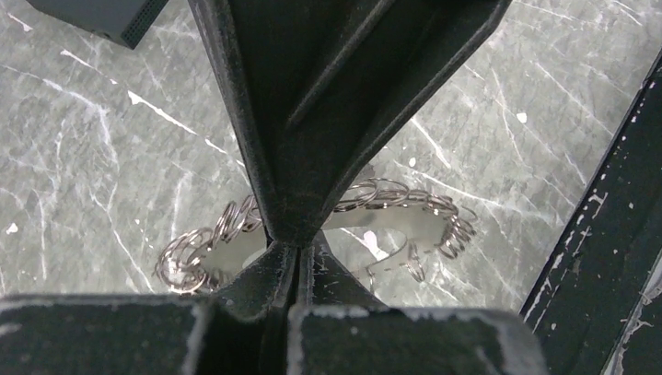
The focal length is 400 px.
Input: Is it the spot at 152,136 or the spot at 260,105 that's closer to the camera?
Output: spot at 260,105
Input: Estimate how far from the lens the spot at 141,266 is. (in cm) Round it. Digits only.
Output: 36
Input: From the camera's point of view, is the spot at 580,4 more than 70 centimetres away? (yes/no)
Output: No
Input: Length of the straight line joining the spot at 141,266 and the spot at 260,105? (in cm) Round it. Digits only.
Output: 33
Input: Calculate the distance from the spot at 555,160 to the spot at 13,243. (in cm) Round it. Digits only.
Output: 51
